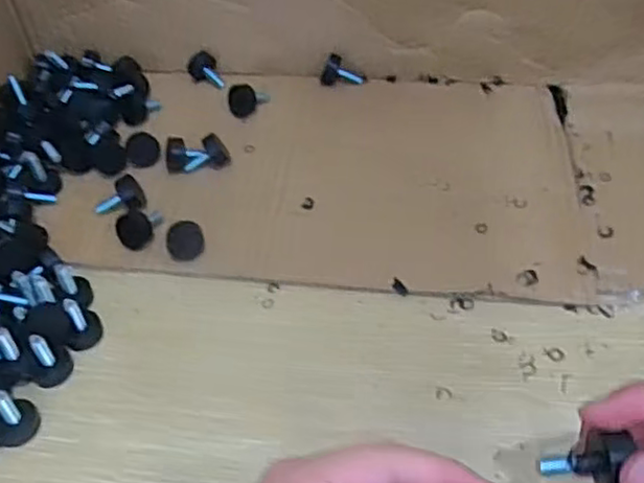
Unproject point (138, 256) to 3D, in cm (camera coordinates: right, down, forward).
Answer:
(-12.4, 1.0, 45.9)

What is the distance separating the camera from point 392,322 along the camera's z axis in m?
0.42

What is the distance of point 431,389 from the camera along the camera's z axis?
392mm

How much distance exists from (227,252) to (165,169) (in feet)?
0.34

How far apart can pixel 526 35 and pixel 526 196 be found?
146 millimetres

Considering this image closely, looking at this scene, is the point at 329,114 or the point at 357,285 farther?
the point at 329,114

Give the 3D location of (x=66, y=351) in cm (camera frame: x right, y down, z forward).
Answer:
(-15.2, 6.6, 40.3)

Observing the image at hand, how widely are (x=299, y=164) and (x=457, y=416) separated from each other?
8.82 inches

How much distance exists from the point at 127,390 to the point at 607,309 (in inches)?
11.72

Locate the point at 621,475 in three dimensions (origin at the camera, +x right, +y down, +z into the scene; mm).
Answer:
(102, 80, 232)

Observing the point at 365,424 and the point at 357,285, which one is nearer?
the point at 365,424

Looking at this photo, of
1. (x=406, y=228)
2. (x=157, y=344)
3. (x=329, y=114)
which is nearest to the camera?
(x=157, y=344)

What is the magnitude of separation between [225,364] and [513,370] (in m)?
0.17

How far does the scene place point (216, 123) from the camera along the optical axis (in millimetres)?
550

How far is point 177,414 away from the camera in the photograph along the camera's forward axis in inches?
15.32

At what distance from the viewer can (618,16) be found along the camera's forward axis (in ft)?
1.74

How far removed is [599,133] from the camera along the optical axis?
537 millimetres

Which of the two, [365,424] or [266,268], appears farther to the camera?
[266,268]

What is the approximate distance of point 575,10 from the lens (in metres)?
0.53

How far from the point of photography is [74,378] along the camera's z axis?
0.40m

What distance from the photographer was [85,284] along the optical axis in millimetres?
441

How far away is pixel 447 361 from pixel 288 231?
141 millimetres

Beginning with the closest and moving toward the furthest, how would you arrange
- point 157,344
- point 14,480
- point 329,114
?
point 14,480 < point 157,344 < point 329,114
